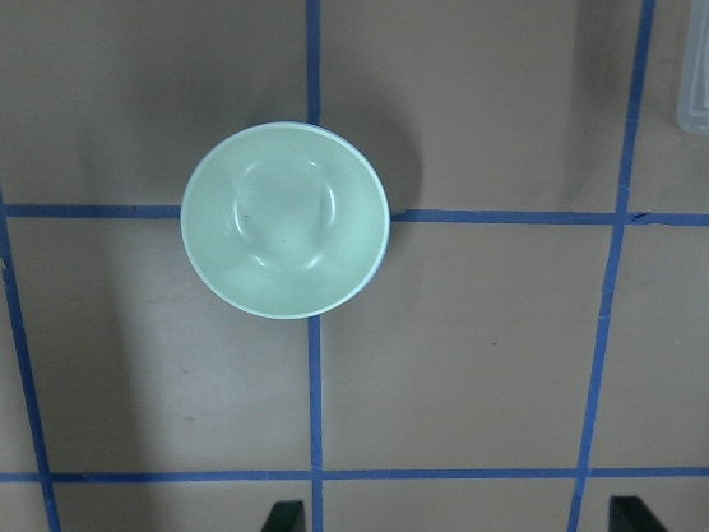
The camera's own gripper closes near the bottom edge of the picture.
### I need to line up with the green bowl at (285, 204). How far sideways? Use metres. Use a full sentence.
Laterally, the green bowl lies away from the gripper tips by 0.108 metres left.

### In the eye-in-hand camera, how far vertically is the green bowl from the gripper's approach line? Use metres. Use a full sentence.
For the arm to point straight at the green bowl, its up/down shift in the gripper's own frame is 0.102 metres up.

### What forward distance along the tool axis separates the fingertips from the green bowl? Use metres. Use a full sentence.
The approach-axis offset between the TCP and the green bowl is 0.302 metres.

